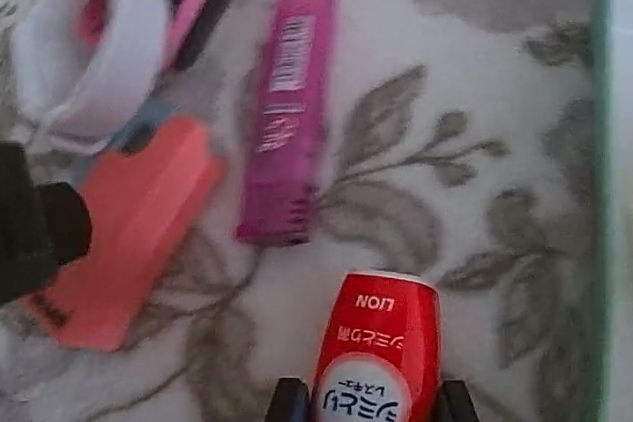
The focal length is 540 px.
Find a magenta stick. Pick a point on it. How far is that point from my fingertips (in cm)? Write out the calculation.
Where the fingertips would meet: at (370, 401), depth ≈ 12.9 cm
Magenta stick: at (288, 120), depth ≈ 14.1 cm
Ahead = object depth − fingertip depth = 14.1 − 12.9 = 1.2 cm
Right of the fingertips ≈ -2.2 cm
Down from the fingertips ≈ -7.1 cm
Distance = √(ahead² + right² + down²) = √(1.2² + (-2.2)² + (-7.1)²) = 7.5 cm
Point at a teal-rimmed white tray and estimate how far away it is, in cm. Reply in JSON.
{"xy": [612, 196], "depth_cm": 10.5}
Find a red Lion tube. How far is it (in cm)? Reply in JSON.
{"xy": [372, 407], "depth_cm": 10.8}
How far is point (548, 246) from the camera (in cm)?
13.4
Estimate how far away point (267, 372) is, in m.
0.14
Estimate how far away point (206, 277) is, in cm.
14.4
